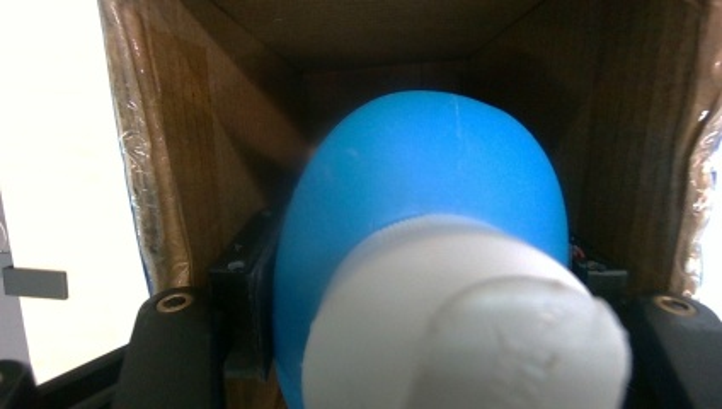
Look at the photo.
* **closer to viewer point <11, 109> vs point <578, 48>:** Point <578, 48>.
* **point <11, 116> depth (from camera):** 10 inches.
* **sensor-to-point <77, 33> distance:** 9 inches.
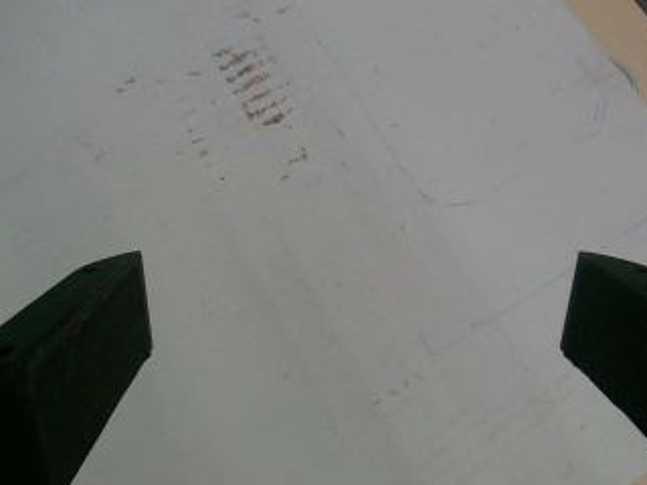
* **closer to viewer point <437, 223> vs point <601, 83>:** Point <437, 223>.
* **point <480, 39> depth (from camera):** 14 inches.
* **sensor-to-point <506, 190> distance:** 12 inches.
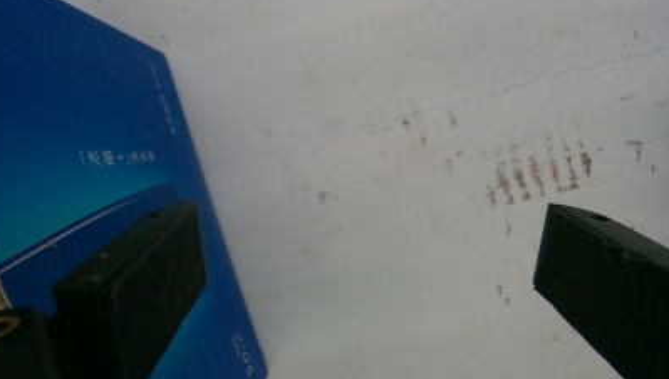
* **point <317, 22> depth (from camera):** 10 inches.
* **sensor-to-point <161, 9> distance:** 10 inches.
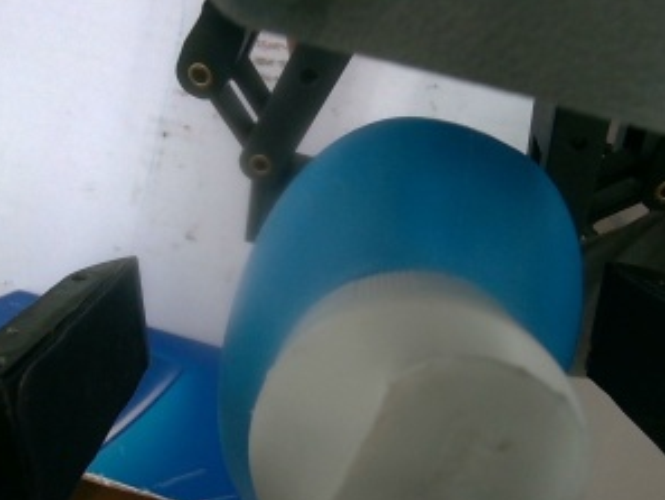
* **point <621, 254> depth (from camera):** 19 inches.
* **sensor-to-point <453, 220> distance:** 3 inches.
